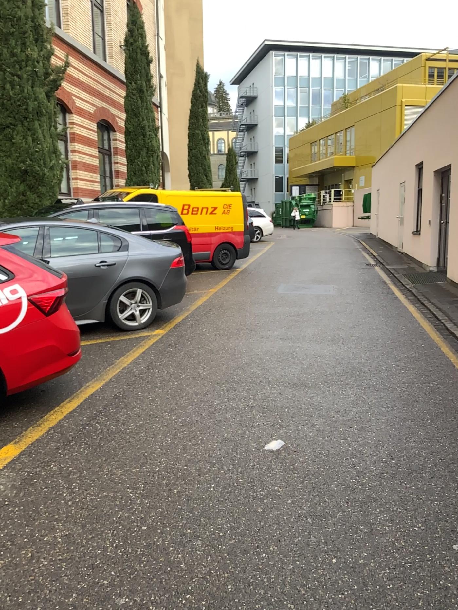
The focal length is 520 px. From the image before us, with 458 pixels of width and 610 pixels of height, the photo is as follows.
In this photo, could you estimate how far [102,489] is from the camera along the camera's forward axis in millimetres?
2906

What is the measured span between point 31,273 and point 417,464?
2933 millimetres

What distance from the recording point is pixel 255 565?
2.30 meters

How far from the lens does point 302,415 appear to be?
12.8 ft

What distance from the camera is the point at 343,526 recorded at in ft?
8.47

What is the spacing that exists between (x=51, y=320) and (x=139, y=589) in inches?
87.9

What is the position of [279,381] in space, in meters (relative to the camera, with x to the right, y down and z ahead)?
(0.45, 0.68, 4.63)

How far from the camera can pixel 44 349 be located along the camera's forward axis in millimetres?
3822

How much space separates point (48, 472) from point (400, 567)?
1978 millimetres

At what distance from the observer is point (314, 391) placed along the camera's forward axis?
4.39 metres

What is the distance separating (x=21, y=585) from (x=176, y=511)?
0.79m

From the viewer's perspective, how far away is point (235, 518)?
8.64 ft

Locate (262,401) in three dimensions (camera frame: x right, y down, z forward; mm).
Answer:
(269, 773, 4204)

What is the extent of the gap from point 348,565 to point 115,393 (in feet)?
8.39

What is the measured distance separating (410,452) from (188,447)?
4.63ft

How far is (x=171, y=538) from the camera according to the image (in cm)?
248

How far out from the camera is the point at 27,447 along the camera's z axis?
337 cm

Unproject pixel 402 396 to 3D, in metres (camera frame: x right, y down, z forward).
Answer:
(1.40, 0.74, 4.24)
